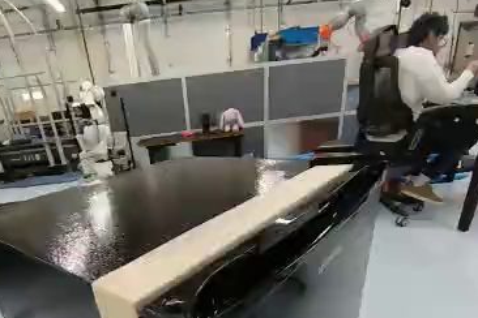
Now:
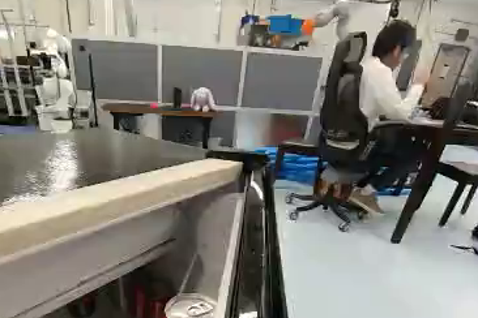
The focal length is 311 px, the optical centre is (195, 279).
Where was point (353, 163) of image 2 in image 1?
[400, 155]
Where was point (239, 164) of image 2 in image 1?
[349, 167]
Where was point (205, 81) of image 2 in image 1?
[231, 102]
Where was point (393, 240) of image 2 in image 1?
[461, 228]
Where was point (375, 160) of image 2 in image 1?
[424, 149]
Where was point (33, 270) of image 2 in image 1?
hidden
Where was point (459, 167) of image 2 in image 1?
out of view
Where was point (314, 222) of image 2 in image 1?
hidden
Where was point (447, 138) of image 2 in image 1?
out of view
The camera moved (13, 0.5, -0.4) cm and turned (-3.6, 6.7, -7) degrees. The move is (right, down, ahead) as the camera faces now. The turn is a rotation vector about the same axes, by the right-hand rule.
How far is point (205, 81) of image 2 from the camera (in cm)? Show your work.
Same point in image 1: (231, 102)
Lens distortion: small
With the camera's turn undone = (231, 102) rotated by (3.6, -6.7, 7) degrees = (218, 81)
Parallax in x = 218 - 205 = 13 px
Pixels from centre = 218 - 195 = 23 px
Depth = (focal length * move right - pixels from centre * move ahead) / parallax = (311 * 13 - 23 * (-0.4)) / 13 = (4043 - (-9.2)) / 13 = 4052.2 / 13 = 311.7 cm
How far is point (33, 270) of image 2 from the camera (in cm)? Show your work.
Same point in image 1: hidden, so can't triangulate
Depth by eye ≈ 35.3 cm
